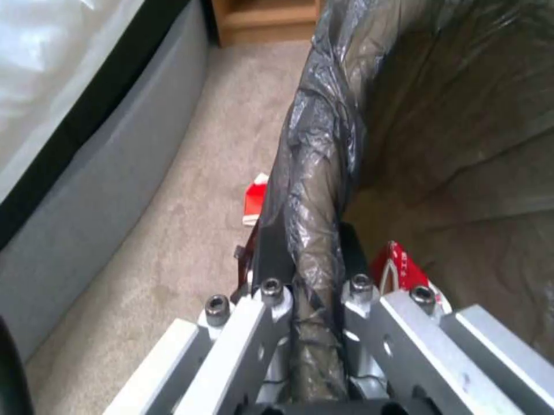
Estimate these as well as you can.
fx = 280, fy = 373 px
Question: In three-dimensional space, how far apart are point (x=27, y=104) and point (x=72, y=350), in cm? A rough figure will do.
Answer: approx. 38 cm

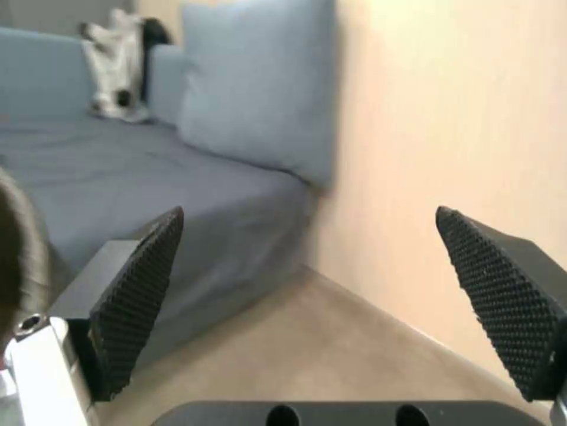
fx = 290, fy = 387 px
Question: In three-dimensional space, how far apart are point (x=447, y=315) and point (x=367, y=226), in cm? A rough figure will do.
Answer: approx. 30 cm

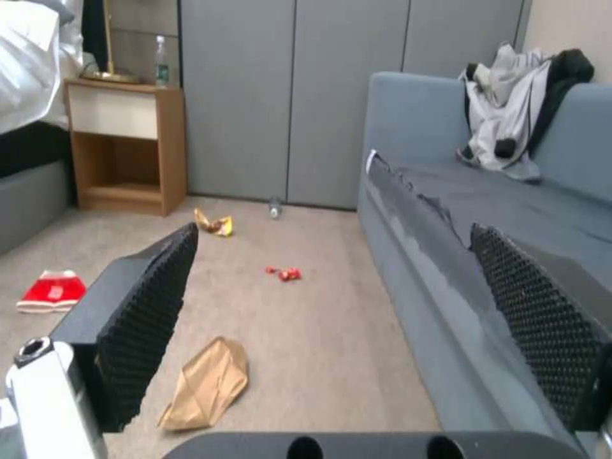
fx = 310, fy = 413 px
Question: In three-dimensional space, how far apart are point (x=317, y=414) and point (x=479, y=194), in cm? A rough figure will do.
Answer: approx. 70 cm

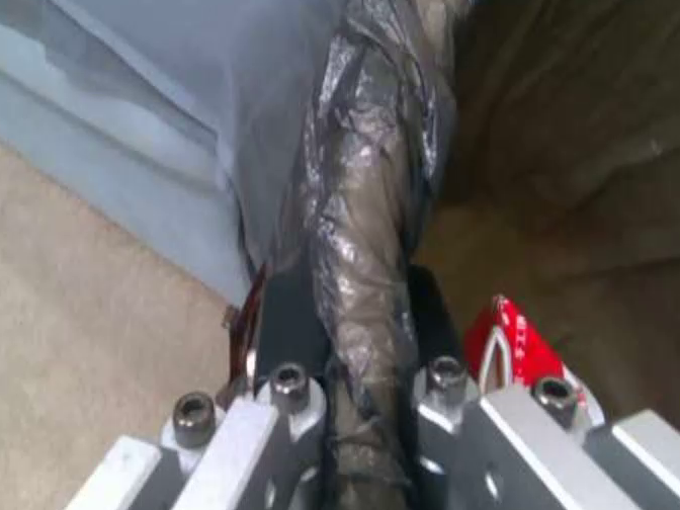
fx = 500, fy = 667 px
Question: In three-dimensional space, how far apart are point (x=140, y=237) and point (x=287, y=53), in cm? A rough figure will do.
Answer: approx. 35 cm

